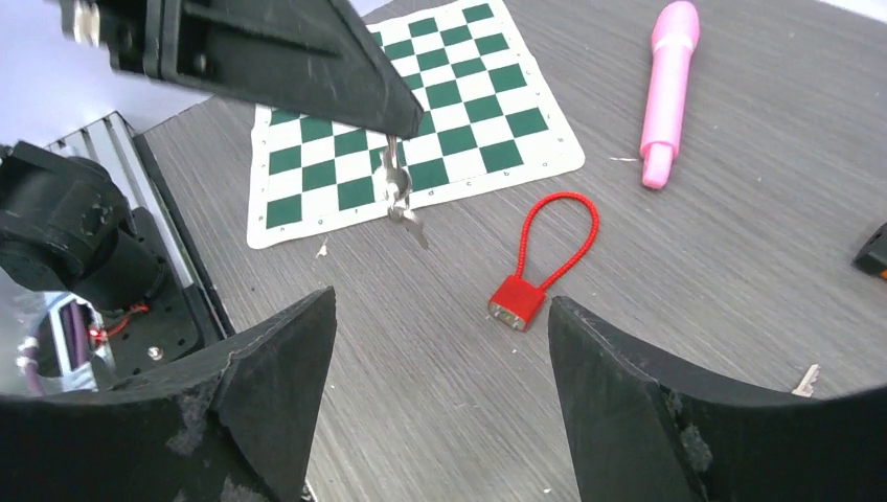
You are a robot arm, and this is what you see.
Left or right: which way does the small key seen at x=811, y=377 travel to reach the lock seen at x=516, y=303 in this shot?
Left
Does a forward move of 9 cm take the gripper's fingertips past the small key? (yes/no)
Yes
